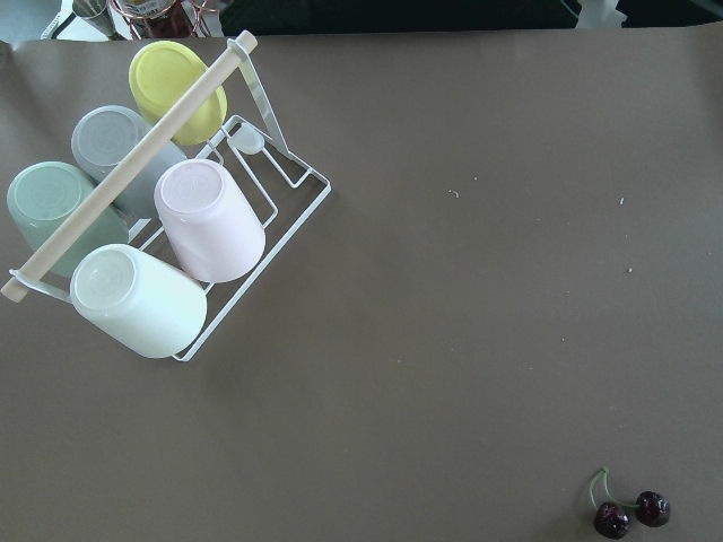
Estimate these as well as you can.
Depth reading at the surface at column 667, row 59? Report lengths in cm. Leave out the unit.
=> 56.0
i need the depth for the surface at column 32, row 348
Report lengths in cm. Leave out the unit.
=> 51.3
So how far away from us is the surface at column 334, row 300 in this picture? Report lengths in cm. Leave out the unit.
=> 51.3
how far away is the surface at column 211, row 455 from the camera in this shot
Report lengths in cm. Leave out the unit.
=> 48.2
camera to the surface at column 645, row 518 distance pls
Report lengths in cm. Leave out the unit.
=> 43.9
